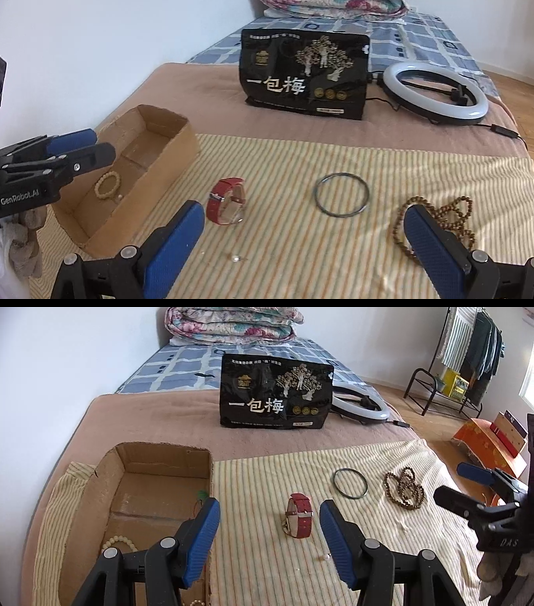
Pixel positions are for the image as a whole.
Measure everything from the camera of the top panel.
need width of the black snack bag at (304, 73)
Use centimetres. I'd say 14.8 centimetres.
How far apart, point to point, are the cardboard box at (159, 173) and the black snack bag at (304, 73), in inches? About 11.2 inches apart.
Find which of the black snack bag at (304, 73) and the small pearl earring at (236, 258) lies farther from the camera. I'd go with the black snack bag.
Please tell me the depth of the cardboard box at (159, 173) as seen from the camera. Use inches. The camera is 11.2 inches from the cardboard box at (159, 173).
